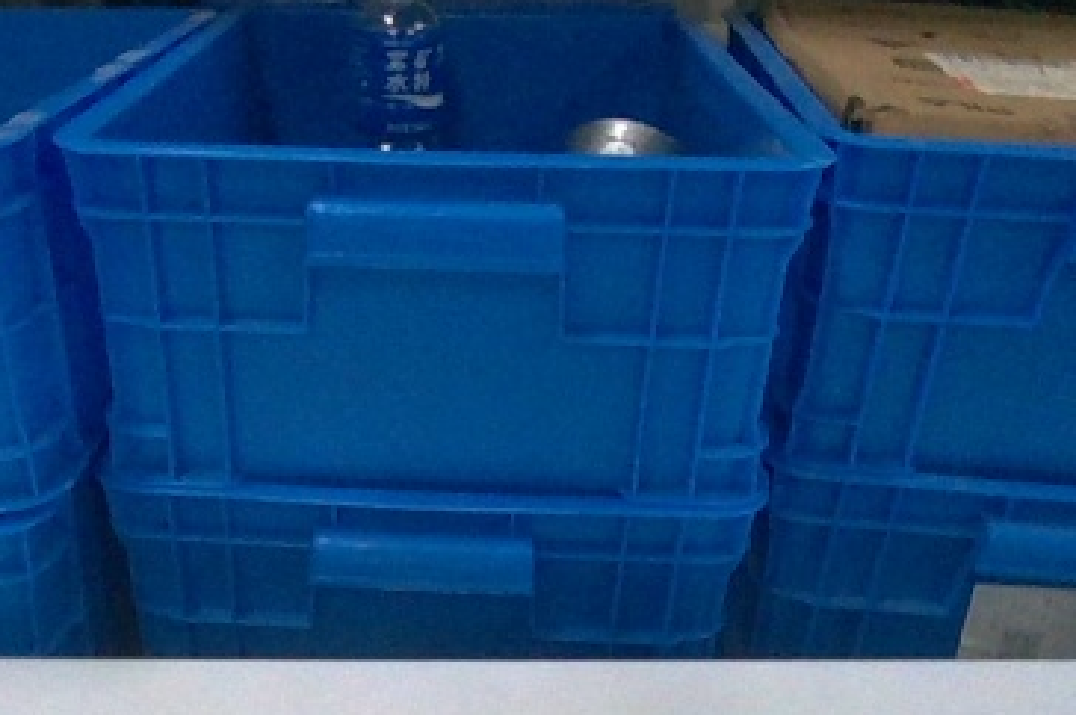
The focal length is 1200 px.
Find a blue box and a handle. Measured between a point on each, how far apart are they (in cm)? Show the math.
Blue box: pixel (492, 314), depth: about 50.0 cm
Handle: pixel (438, 237), depth: about 46.9 cm
Difference across the image: about 3.4 cm
Depth difference = 50.0 - 46.9 = 3.1 cm
Straight-line distance = sqrt(difference across the image^2 + depth difference^2) = sqrt(3.4^2 + 3.1^2) = 4.6 cm
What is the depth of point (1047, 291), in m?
0.516
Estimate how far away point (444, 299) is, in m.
0.497
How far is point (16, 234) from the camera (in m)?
0.475
